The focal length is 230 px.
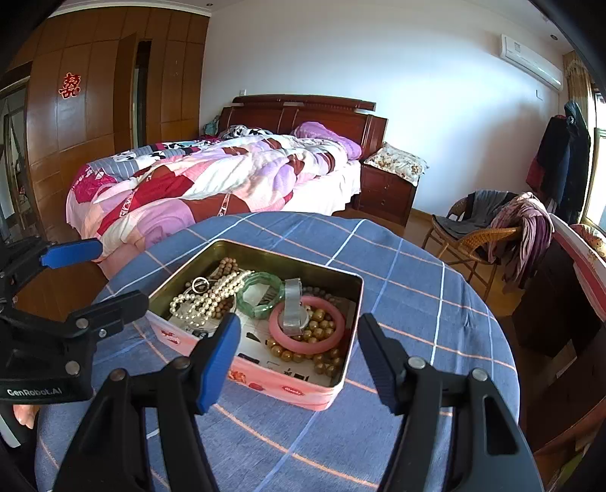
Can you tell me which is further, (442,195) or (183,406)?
(442,195)

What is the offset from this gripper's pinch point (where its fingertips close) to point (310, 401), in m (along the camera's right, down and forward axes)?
(0.010, 0.076, 0.029)

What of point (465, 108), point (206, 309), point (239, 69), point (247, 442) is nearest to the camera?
point (247, 442)

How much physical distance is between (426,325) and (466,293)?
0.120m

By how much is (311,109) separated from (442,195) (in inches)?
62.60

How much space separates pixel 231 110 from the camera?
244.3cm

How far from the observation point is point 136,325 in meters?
0.211

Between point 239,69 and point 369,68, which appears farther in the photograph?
point 239,69

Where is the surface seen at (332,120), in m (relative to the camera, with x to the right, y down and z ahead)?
(0.357, -1.341, 1.962)

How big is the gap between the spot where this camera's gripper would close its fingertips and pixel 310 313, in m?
0.114

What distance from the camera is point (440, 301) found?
0.290 m

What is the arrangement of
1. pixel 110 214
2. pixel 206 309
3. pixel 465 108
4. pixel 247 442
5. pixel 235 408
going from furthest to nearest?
pixel 465 108
pixel 110 214
pixel 206 309
pixel 235 408
pixel 247 442

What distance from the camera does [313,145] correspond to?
1589 mm

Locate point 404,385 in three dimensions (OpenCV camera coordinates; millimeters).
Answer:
(38, 44, 66)

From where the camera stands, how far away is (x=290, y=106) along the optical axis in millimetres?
2122

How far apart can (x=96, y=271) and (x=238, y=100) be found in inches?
103.54

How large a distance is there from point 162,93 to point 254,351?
3.445 meters

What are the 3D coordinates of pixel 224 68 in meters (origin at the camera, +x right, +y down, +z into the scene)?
(-0.988, -2.650, 2.312)

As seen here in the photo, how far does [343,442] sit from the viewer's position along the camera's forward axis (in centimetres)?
14.4

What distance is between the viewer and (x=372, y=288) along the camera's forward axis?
31.2 centimetres

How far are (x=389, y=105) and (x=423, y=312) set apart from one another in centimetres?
228.5

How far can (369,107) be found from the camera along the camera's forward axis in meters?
1.804

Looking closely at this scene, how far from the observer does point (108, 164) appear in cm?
90.9

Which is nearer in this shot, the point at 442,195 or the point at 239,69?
the point at 442,195

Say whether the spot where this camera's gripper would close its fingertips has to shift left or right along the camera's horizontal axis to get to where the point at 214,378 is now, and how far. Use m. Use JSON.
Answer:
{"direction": "left", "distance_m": 0.031}

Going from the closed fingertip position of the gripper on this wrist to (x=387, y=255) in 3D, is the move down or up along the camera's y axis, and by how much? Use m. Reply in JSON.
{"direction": "up", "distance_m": 0.042}

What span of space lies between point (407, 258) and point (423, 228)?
1.935 m
